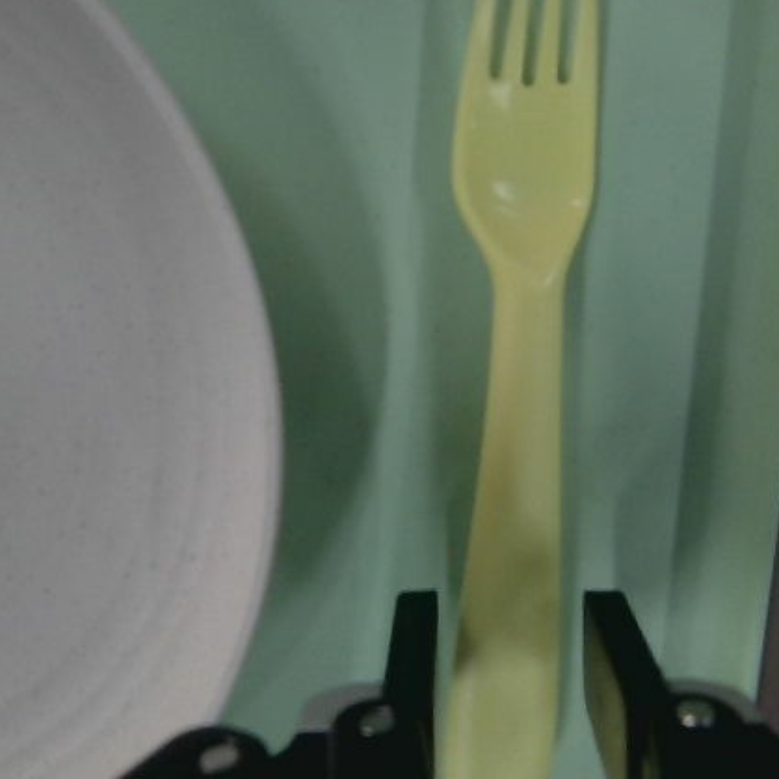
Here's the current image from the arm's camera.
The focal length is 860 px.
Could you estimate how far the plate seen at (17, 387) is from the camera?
6 inches.
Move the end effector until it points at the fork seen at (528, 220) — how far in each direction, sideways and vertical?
Right by 0 inches; up by 3 inches.
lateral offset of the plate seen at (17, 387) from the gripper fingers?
Left by 4 inches.
